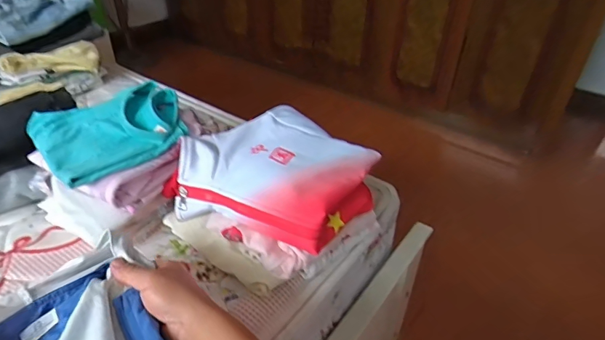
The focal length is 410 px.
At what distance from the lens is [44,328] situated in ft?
1.323

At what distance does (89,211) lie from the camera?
548 mm

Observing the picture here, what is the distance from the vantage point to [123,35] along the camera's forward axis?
2.401 meters

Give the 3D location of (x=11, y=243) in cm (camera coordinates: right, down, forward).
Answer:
(-41.0, 10.4, 58.1)

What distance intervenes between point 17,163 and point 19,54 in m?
0.419

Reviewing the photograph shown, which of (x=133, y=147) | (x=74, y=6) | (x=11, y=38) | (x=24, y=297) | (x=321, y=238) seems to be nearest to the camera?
(x=24, y=297)

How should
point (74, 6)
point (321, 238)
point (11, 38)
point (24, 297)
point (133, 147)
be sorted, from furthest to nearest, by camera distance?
point (74, 6), point (11, 38), point (133, 147), point (321, 238), point (24, 297)

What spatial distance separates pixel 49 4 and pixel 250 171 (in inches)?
30.77

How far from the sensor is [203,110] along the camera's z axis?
973 millimetres

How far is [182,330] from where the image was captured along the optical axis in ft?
1.309

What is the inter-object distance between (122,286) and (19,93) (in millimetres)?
447

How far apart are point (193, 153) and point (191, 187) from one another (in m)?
0.046

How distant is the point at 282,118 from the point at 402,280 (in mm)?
579

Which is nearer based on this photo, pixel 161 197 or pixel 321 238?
pixel 321 238

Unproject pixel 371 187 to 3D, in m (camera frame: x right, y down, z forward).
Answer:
(0.136, 0.035, 0.805)

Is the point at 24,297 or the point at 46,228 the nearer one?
the point at 24,297

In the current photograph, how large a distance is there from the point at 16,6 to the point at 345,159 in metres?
0.870

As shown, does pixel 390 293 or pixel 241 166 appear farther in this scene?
pixel 390 293

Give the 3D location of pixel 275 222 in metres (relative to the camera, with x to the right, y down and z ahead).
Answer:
(-0.034, 0.066, 0.516)

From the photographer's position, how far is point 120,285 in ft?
1.393

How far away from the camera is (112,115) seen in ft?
1.954

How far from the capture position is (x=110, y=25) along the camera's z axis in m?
2.347

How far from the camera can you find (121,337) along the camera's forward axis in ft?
1.259
